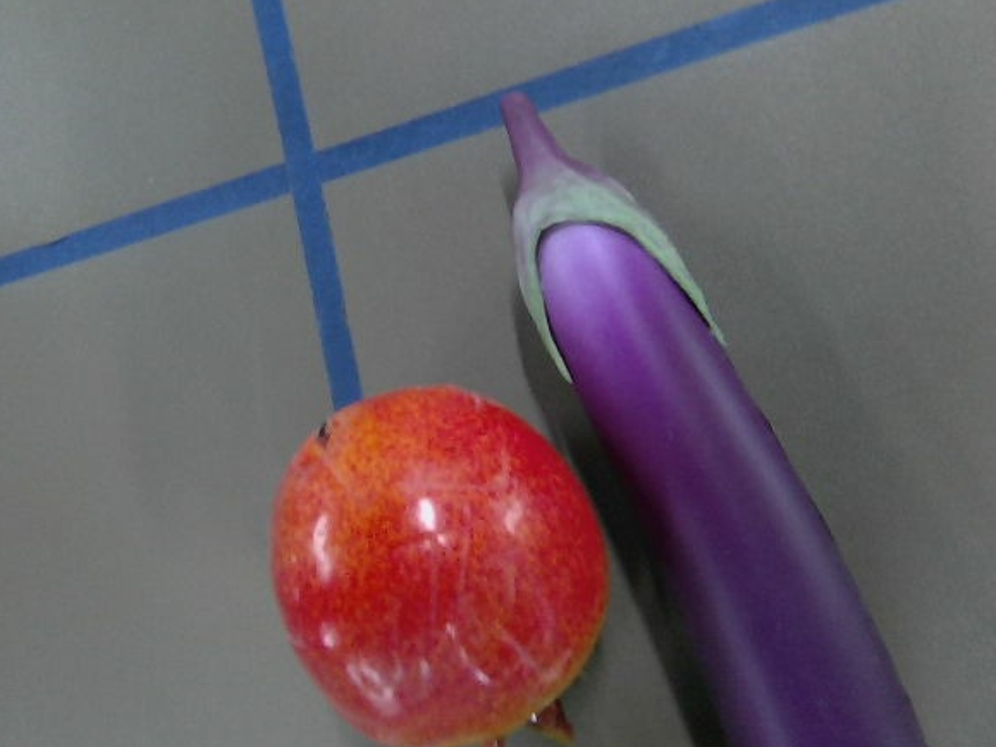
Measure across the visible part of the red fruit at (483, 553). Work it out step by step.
Real size: about 6.9 cm
Opposite edges: (282, 612), (595, 521)
Apparent size = sqrt((595 - 282)^2 + (612 - 521)^2) = 326 px
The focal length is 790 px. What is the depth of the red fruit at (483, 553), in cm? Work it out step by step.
Depth = focal length * real size / apparent size = 790 * 6.9 / 326 = 16.7 cm
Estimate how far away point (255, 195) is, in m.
0.251
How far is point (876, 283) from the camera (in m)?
0.201
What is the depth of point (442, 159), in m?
0.234
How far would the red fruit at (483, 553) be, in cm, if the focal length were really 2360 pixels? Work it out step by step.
Depth = focal length * real size / apparent size = 2360 * 6.9 / 326 = 50.0 cm
